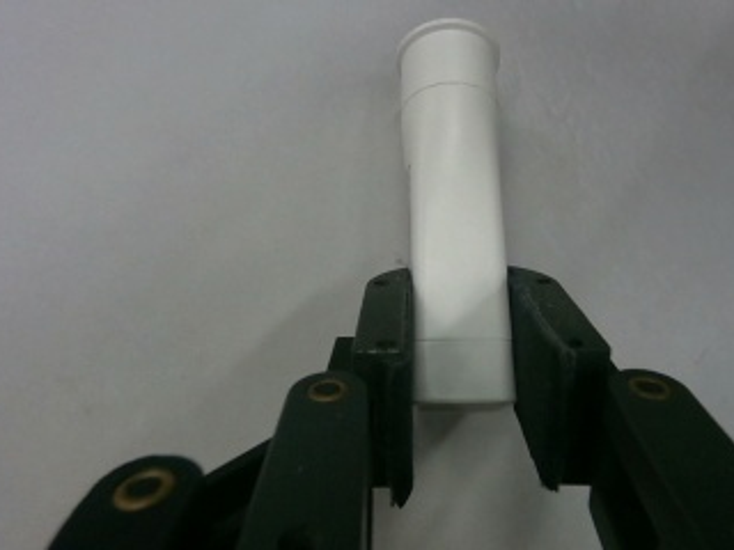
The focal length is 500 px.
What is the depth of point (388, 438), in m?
0.071
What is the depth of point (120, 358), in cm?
11.2
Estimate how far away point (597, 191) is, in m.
0.143
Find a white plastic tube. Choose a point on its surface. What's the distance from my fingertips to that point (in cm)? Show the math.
Where the fingertips would meet: at (459, 308), depth ≈ 11.4 cm
White plastic tube: at (448, 51), depth ≈ 9.8 cm
Forward = object depth − fingertip depth = 9.8 − 11.4 = -1.6 cm
Right of the fingertips ≈ -0.3 cm
Down from the fingertips ≈ -5.1 cm
Straight-line distance = √(forward² + right² + down²) = √((-1.6)² + (-0.3)² + (-5.1)²) = 5.4 cm
